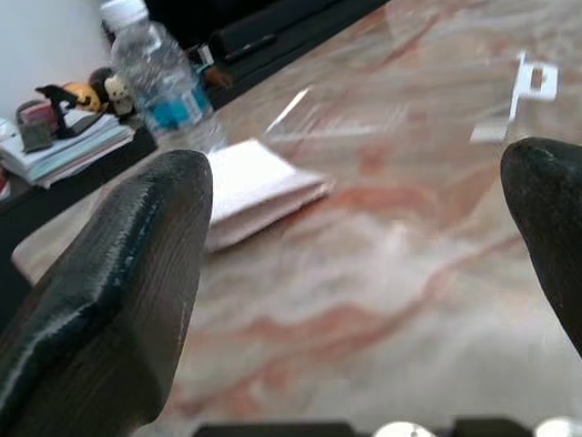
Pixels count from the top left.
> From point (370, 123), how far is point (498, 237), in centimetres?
16.6 centimetres
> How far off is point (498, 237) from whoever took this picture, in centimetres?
20.6 centimetres
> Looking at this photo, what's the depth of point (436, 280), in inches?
7.9 inches
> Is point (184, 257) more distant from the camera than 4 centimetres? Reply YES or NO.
YES
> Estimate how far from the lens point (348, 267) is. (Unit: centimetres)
22.6 centimetres
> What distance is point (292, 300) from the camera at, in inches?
8.8 inches
